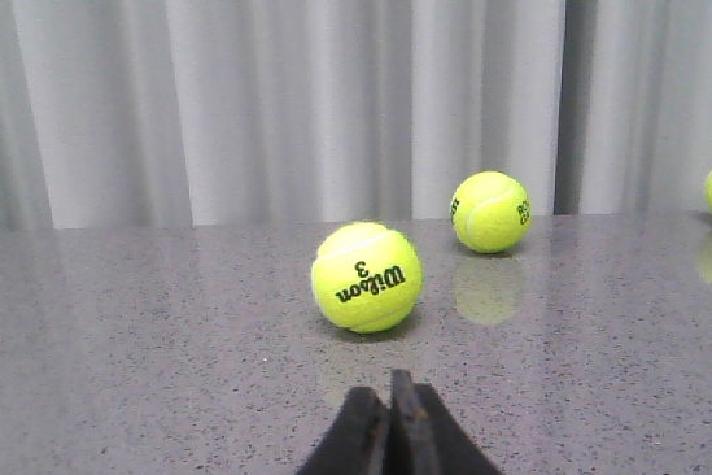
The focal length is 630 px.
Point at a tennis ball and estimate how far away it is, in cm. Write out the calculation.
Location: (367, 275)
Edges: (311, 277), (422, 277)
Span in pixels = 422 − 311 = 111 px
Real span ≈ 6.6 cm
Depth = focal length × real span / span in pixels = 630 × 6.6 / 111 = 37.5 cm
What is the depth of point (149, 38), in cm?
62.2
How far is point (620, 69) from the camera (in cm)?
62.0
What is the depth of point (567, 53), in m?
0.635
